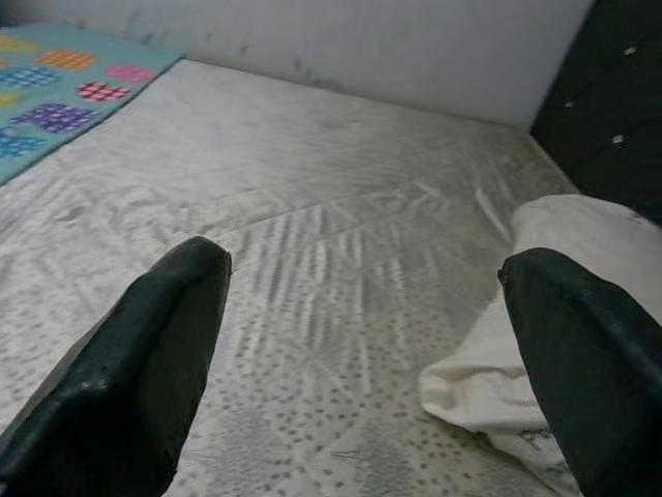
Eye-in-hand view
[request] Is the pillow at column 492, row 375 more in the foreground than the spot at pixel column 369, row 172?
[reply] Yes.
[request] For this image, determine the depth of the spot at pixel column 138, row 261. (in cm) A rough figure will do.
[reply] 65 cm.
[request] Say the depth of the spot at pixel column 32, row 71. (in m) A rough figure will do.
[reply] 1.07 m.
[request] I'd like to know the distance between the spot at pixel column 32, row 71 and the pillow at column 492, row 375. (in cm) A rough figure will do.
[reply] 125 cm.
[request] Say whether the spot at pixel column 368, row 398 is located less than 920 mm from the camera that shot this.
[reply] Yes.
